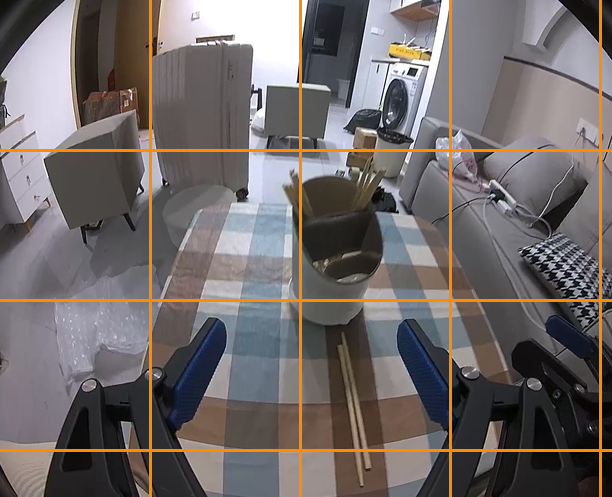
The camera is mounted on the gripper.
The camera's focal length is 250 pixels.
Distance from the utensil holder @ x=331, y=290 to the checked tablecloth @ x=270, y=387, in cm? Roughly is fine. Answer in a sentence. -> The estimated distance from the utensil holder @ x=331, y=290 to the checked tablecloth @ x=270, y=387 is 14cm.
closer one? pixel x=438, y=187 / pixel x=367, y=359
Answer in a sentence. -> Of pixel x=438, y=187 and pixel x=367, y=359, the shallower in depth is pixel x=367, y=359.
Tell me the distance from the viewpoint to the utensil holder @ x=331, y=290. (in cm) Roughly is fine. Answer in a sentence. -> Relative to the camera, the utensil holder @ x=331, y=290 sits at a depth of 29cm.
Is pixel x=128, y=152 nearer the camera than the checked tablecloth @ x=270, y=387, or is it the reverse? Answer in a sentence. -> Looking at pixel x=128, y=152 and the checked tablecloth @ x=270, y=387, what sits nearer the lens is the checked tablecloth @ x=270, y=387.
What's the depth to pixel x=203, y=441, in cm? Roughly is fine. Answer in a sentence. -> As far as I can tell, pixel x=203, y=441 is 21cm from the camera.
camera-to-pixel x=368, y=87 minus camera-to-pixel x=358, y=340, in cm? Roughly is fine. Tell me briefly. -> The range offset of pixel x=368, y=87 beyond pixel x=358, y=340 is 238cm.
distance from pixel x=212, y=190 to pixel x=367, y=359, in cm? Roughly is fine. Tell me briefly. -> Measured in 3D, the distance from pixel x=212, y=190 to pixel x=367, y=359 is 81cm.
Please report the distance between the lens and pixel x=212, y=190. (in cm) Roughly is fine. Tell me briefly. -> The camera sees pixel x=212, y=190 at a depth of 89cm.
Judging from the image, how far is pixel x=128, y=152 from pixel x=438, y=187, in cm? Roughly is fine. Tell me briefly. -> The estimated distance from pixel x=438, y=187 to pixel x=128, y=152 is 134cm.
